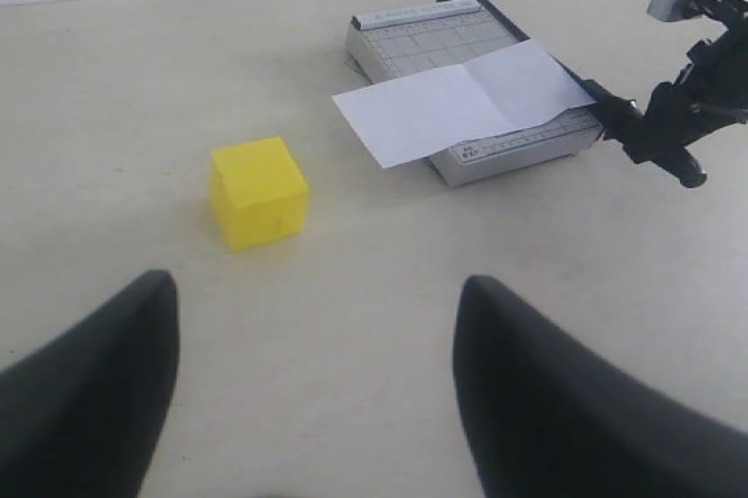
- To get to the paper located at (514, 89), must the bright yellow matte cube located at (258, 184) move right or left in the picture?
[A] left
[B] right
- B
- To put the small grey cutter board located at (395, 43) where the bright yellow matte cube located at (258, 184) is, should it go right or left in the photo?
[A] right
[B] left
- B
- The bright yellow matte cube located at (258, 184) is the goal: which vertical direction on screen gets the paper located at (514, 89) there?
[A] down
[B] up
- A
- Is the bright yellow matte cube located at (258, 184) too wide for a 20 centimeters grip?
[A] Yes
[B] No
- B
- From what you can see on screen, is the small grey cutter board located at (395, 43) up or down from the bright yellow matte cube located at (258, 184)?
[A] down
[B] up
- B
